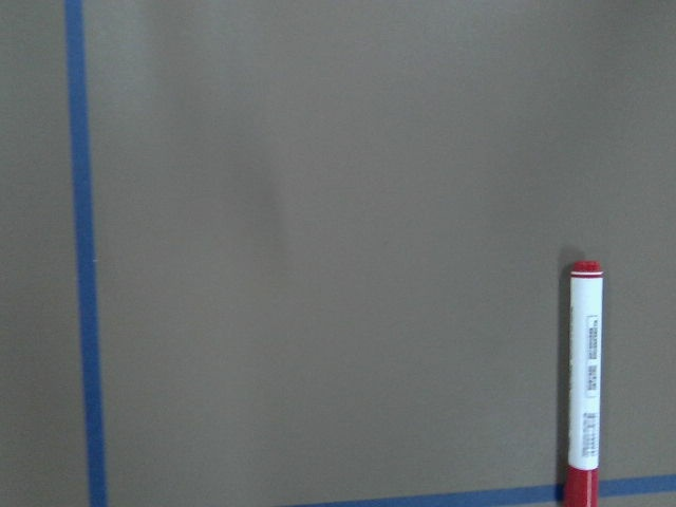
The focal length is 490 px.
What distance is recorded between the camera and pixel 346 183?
0.274m

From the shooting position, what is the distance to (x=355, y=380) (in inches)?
10.96

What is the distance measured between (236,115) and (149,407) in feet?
0.555

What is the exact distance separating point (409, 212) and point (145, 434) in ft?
0.635

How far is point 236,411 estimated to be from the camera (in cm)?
27.6

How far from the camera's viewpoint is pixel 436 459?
0.282 m

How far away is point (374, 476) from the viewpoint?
0.920 feet

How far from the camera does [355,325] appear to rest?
10.92 inches

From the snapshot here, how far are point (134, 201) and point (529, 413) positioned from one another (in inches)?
10.01

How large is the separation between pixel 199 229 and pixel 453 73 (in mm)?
167

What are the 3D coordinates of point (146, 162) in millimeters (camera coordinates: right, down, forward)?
(-105, -51, 269)

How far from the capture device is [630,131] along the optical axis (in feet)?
0.920

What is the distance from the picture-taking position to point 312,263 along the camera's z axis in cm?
27.5

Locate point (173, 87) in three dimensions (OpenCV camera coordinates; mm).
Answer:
(-90, -92, 268)

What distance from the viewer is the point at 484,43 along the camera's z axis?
275 millimetres

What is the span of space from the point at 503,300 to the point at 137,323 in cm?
20.6

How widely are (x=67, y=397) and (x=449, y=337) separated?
21.7 centimetres

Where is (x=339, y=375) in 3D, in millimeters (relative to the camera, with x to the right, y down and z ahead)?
(1, 68, 278)
